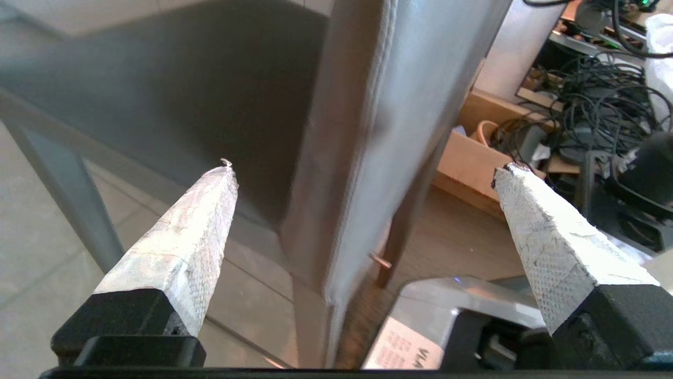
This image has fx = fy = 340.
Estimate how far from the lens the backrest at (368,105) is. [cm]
13.9 cm

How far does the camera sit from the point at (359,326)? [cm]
80.5 cm

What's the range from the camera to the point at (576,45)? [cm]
138.8 cm

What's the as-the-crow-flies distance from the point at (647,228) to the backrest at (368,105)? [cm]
52.1 cm

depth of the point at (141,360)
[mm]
65 mm

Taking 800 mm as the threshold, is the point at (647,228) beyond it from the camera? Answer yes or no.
No

